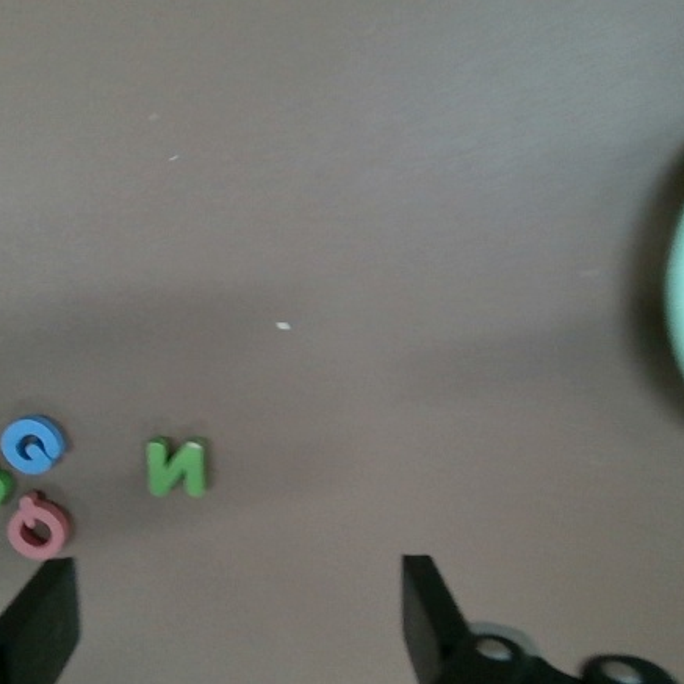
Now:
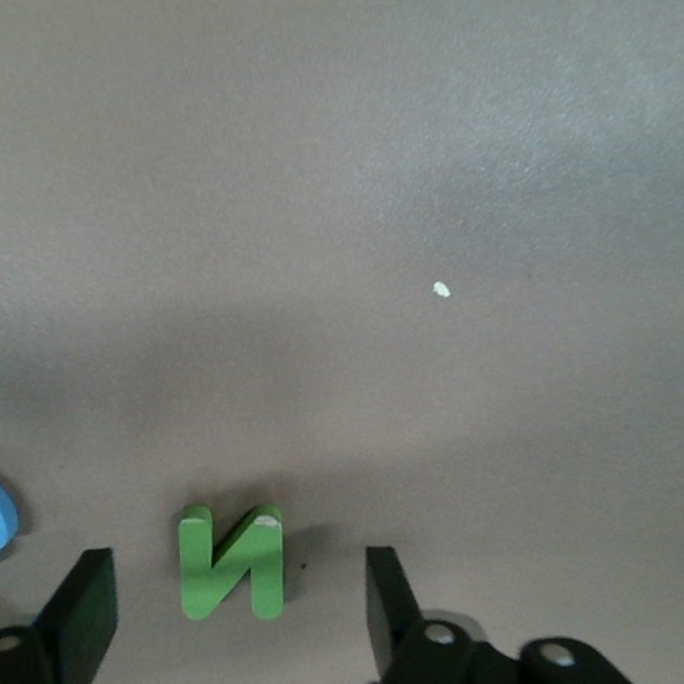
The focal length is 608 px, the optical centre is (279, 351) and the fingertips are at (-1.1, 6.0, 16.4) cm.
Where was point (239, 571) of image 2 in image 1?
[179, 472]
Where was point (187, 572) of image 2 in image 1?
[151, 471]
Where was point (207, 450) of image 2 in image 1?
[162, 407]
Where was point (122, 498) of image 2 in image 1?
[119, 432]
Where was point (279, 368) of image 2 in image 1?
[199, 365]
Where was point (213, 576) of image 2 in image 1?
[166, 474]
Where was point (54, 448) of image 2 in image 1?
[83, 406]
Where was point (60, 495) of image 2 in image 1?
[86, 431]
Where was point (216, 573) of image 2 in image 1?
[167, 473]
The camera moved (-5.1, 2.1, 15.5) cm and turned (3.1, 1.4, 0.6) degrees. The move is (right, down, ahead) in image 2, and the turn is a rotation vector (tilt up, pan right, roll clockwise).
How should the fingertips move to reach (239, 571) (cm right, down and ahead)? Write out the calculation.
Same point in image 1: (179, 472)
Lens distortion: small
Without the rotation = (179, 472) rotated by (-3.1, -1.4, -0.6) degrees = (164, 508)
Disparity in x = 164 − 239 = -75 px
Pixels from centre = 164 − 279 = -115 px
Depth = (focal length × move right − pixels from centre × move ahead) ÷ disparity = (608 × (-5.1) − (-115) × 15.5) ÷ (-75) = (-3100.8 − (-1782.5)) ÷ (-75) = -1318.3 ÷ (-75) = 17.6 cm
Right of the camera = (x − centre x) × depth ÷ focal length = (239 − 279) × 17.6 ÷ 608 = -1.2 cm
Down from the camera = (y − centre y) × depth ÷ focal length = (571 − 351) × 17.6 ÷ 608 = 6.4 cm
Offset = (right, down, depth) − fingertips = (-1.2, 6.4, 17.6) − (-1.1, 6.0, 16.4) = (-0.1, 0.4, 1.2) cm
Between the fingers? maybe
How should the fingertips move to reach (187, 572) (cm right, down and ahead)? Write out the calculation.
Same point in image 1: (151, 471)
Lens distortion: small
Without the rotation = (151, 471) rotated by (-3.1, -1.4, -0.6) degrees = (135, 508)
Disparity in y = 508 − 572 = -64 px
Pixels from centre = 508 − 351 = 157 px
Depth = (focal length × move down − pixels from centre × move ahead) ÷ disparity = (608 × 2.1 − 157 × 15.5) ÷ (-64) = (1276.8 − 2433.5) ÷ (-64) = -1156.7 ÷ (-64) = 18.1 cm
Right of the camera = (x − centre x) × depth ÷ focal length = (187 − 279) × 18.1 ÷ 608 = -2.7 cm
Down from the camera = (y − centre y) × depth ÷ focal length = (572 − 351) × 18.1 ÷ 608 = 6.6 cm
Offset = (right, down, depth) − fingertips = (-2.7, 6.6, 18.1) − (-1.1, 6.0, 16.4) = (-1.6, 0.6, 1.7) cm
Between the fingers? no
